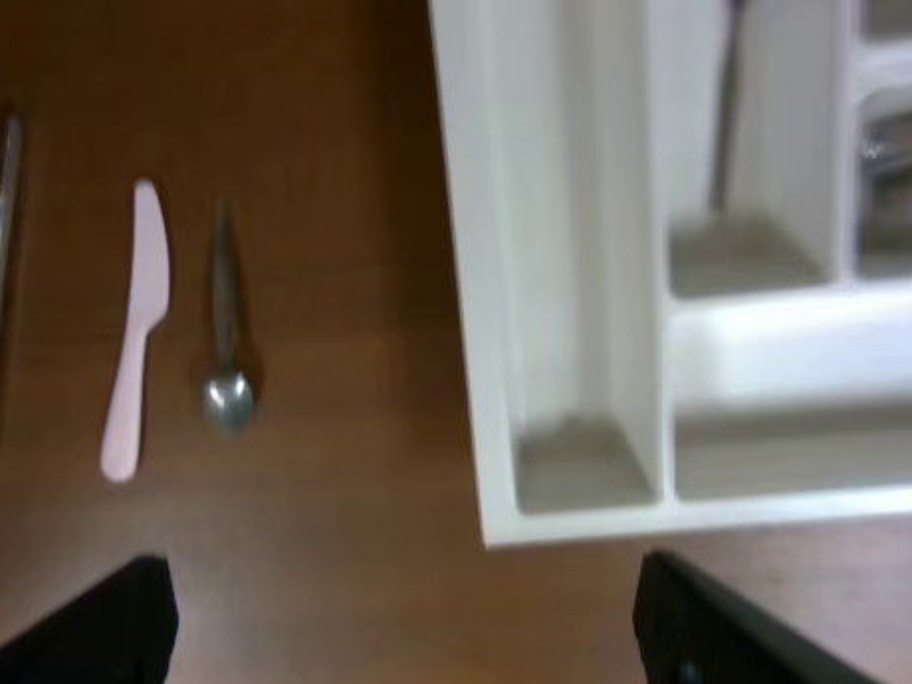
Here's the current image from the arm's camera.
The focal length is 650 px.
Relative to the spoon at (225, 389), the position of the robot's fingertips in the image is lower.
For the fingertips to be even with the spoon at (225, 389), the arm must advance 26.0 centimeters.
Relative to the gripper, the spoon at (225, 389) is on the left.
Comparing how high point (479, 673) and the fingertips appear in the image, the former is lower.
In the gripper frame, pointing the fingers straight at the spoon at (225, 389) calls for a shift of 10.9 centimeters to the left and 11.0 centimeters down.
